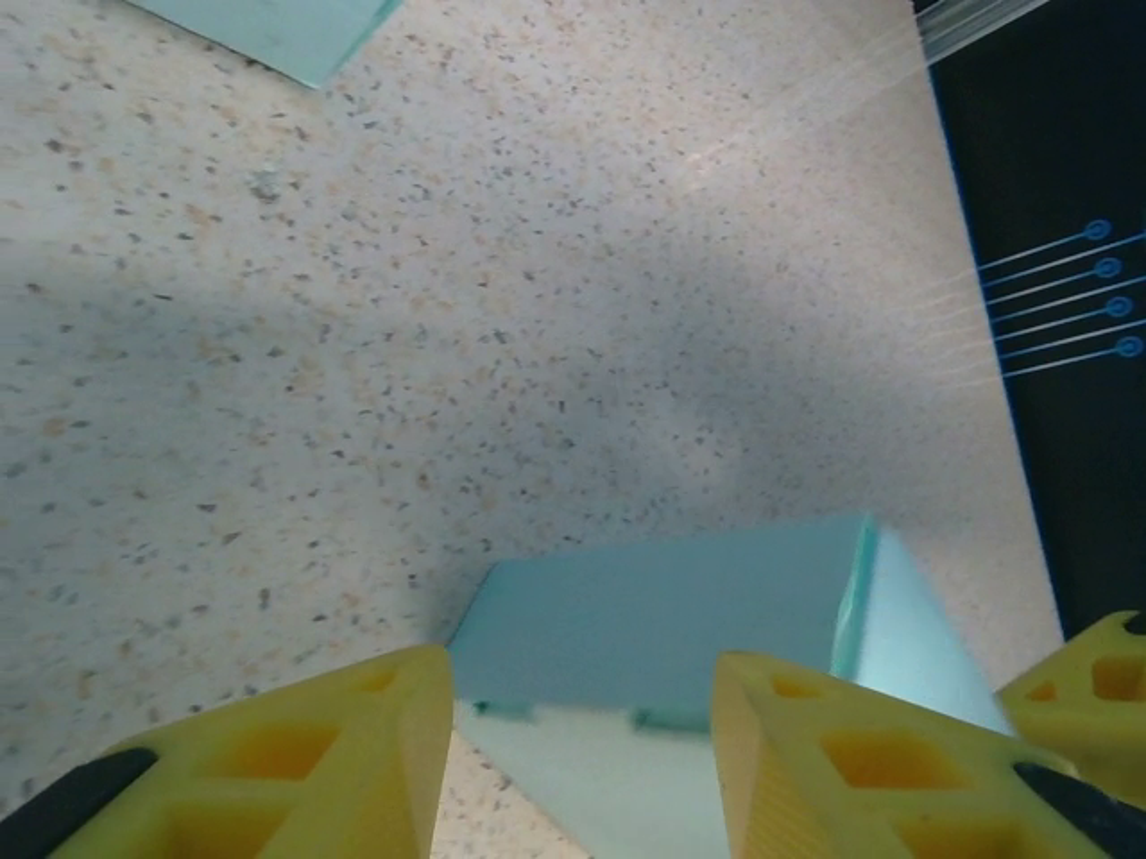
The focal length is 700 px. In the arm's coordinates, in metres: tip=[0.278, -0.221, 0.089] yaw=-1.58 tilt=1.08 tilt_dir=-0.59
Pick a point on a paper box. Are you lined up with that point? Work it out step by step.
Paper box: pixel (681, 618)
Where the gripper would land if it went straight down: (313, 680)
Error right in the picture ≈ 0.033 m
Error up in the picture ≈ 0.011 m
Picture right, in the arm's axes = (cos(yaw), sin(yaw)) = (cos(-1.58), sin(-1.58)) = (-0.009, -1.000)
Picture up, in the arm's axes = (-sin(yaw), cos(yaw)) = (1.000, -0.009)
Move = error right × picture right + error up × picture up = 0.033 × (-0.009, -1.000) + 0.011 × (1.000, -0.009) = (0.011, -0.033) m
Target = tip + move = (0.278, -0.221) + (0.011, -0.033) = (0.289, -0.254) m
Length of the move = √(0.011² + (-0.033)²) = 0.035 m
Lined up (within 0.02 m)? 0.035 ≥ 0.02, so no
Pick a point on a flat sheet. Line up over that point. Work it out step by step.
Flat sheet: pixel (269, 27)
Where the gripper would land if it went straight down: (313, 680)
Error right in the picture ≈ -0.040 m
Error up in the picture ≈ 0.139 m
Picture right, in the arm's axes = (cos(yaw), sin(yaw)) = (cos(-1.58), sin(-1.58)) = (-0.009, -1.000)
Picture up, in the arm's axes = (-sin(yaw), cos(yaw)) = (1.000, -0.009)
Move = error right × picture right + error up × picture up = -0.040 × (-0.009, -1.000) + 0.139 × (1.000, -0.009) = (0.139, 0.039) m
Target = tip + move = (0.278, -0.221) + (0.139, 0.039) = (0.417, -0.182) m
Length of the move = √(0.139² + 0.039²) = 0.144 m
Lined up before moving (within 0.02 m)? 0.144 ≥ 0.02, so no
